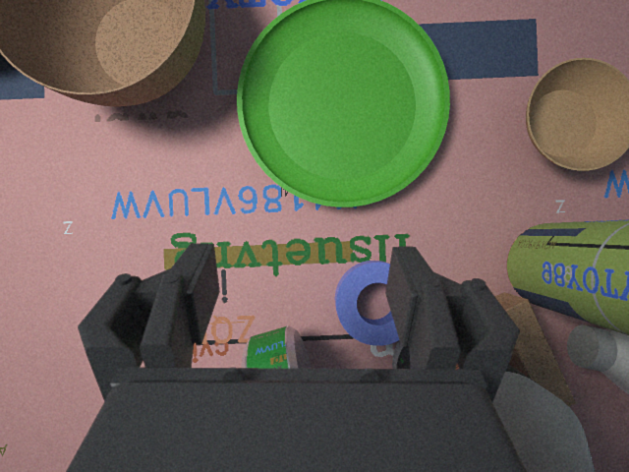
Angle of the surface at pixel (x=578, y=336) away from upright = 0°
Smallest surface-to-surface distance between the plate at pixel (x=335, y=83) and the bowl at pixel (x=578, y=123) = 2.1 inches
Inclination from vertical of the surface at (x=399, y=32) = 63°
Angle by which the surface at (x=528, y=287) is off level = 90°
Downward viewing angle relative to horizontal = 90°
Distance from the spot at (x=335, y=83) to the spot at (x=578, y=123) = 7.5 inches
